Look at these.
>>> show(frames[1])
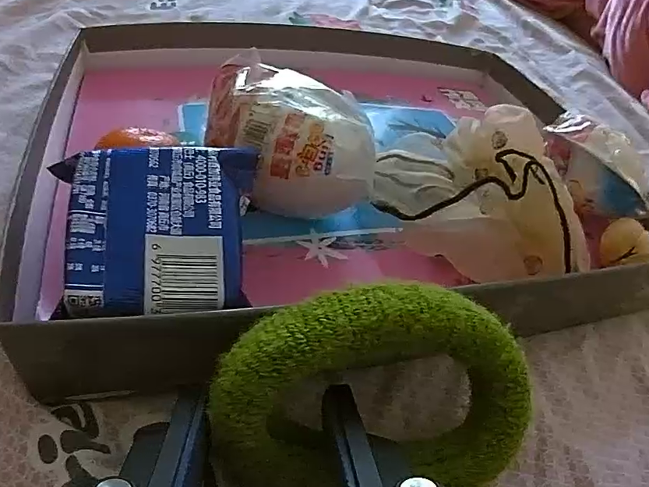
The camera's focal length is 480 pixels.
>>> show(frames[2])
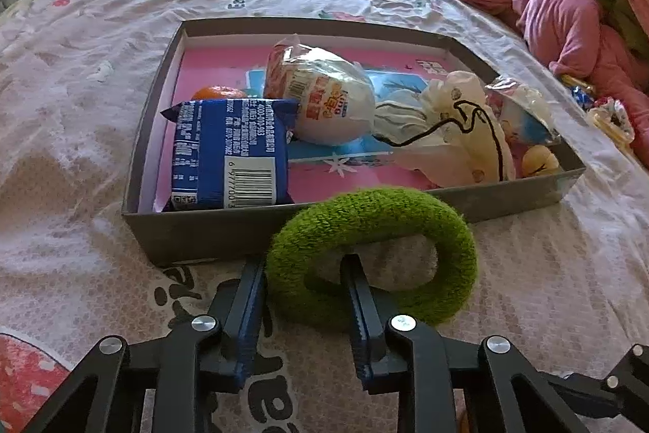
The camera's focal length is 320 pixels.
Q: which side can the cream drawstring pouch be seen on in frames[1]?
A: right
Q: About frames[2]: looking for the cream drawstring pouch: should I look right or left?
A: right
